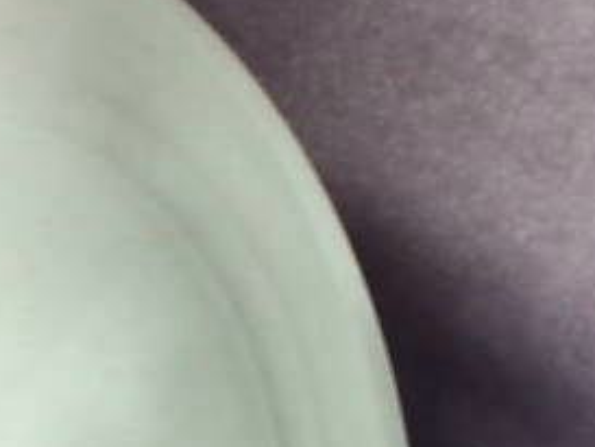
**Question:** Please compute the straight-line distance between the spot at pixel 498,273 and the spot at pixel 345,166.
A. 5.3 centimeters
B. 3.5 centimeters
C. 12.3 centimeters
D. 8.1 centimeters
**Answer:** B

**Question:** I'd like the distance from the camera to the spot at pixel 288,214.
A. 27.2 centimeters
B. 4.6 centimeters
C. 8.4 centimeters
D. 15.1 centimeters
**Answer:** D

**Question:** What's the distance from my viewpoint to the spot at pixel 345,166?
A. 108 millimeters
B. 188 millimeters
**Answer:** B

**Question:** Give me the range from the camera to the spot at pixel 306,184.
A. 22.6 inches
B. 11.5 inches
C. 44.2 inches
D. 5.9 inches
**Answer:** D

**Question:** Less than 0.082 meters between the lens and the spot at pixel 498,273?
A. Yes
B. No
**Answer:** B

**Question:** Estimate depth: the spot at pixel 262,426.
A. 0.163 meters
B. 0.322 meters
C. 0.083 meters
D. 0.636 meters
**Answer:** A

